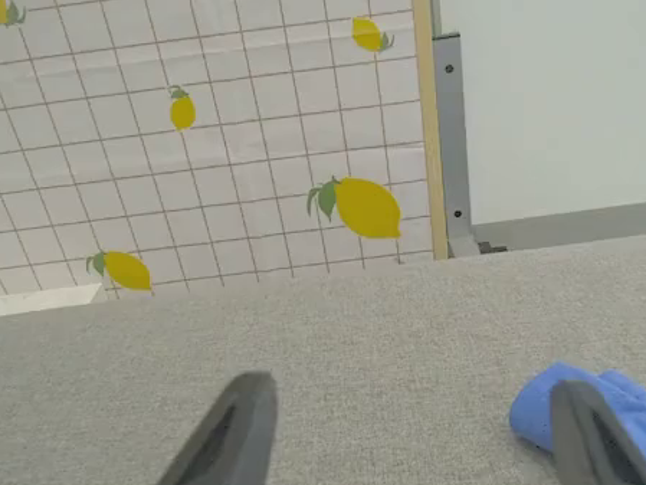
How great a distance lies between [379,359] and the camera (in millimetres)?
335

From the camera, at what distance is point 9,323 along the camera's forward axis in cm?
45.1

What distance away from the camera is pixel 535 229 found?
1.164 metres

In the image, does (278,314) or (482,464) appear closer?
(482,464)

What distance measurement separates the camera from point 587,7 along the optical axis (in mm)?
1020

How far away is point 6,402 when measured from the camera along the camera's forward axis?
0.350 meters

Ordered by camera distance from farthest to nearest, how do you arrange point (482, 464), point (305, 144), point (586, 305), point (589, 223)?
point (589, 223) > point (305, 144) > point (586, 305) > point (482, 464)

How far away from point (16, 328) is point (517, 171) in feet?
2.825

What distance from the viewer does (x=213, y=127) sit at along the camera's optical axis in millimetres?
920

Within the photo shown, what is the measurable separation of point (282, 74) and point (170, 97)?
0.459 ft

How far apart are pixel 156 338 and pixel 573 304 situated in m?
0.223

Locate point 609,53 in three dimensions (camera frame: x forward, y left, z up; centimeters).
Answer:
(104.5, -41.9, 27.5)

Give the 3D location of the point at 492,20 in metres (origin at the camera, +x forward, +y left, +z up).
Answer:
(1.032, -0.242, 0.311)

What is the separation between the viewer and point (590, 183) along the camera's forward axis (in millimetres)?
1129

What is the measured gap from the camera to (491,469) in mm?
252

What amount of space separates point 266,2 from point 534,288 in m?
0.587

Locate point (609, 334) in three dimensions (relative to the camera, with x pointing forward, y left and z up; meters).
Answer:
(0.328, -0.137, -0.044)

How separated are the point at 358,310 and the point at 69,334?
0.550 feet

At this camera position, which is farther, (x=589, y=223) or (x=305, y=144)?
(x=589, y=223)

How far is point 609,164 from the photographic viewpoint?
111.5 centimetres

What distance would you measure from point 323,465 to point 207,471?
0.629 feet

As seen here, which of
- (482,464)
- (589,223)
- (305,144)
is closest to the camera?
(482,464)

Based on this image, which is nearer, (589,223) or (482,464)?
(482,464)
